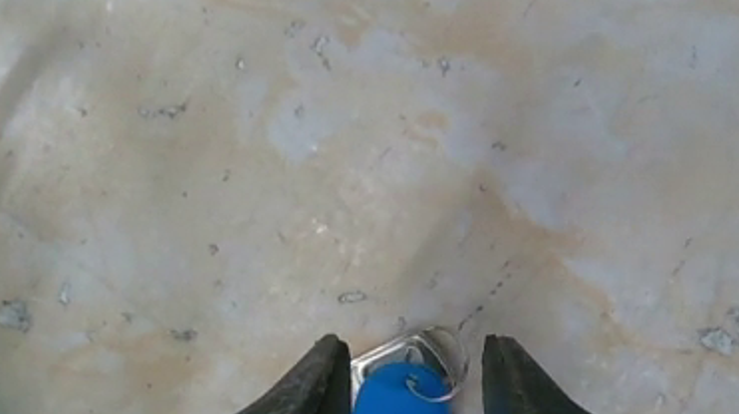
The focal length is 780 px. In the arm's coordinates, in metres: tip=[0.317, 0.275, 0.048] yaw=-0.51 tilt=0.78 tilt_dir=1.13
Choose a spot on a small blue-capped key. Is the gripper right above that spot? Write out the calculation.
Small blue-capped key: pixel (403, 401)
Going straight down, the gripper lands at: (432, 314)
Error right in the picture ~ -0.007 m
Error up in the picture ~ -0.021 m
Picture right, in the arm's axes = (cos(yaw), sin(yaw)) = (cos(-0.51), sin(-0.51)) = (0.873, -0.488)
Picture up, in the arm's axes = (-sin(yaw), cos(yaw)) = (0.488, 0.873)
Move = error right * picture right + error up * picture up = -0.007 * (0.873, -0.488) + (-0.021) * (0.488, 0.873) = (-0.016, -0.015) m
New position = tip + move = (0.317, 0.275) + (-0.016, -0.015) = (0.301, 0.260) m
Length of the move = sqrt((-0.016)**2 + (-0.015)**2) = 0.022 m
Lined up (within 0.02 m)? 0.022 >= 0.02, so no
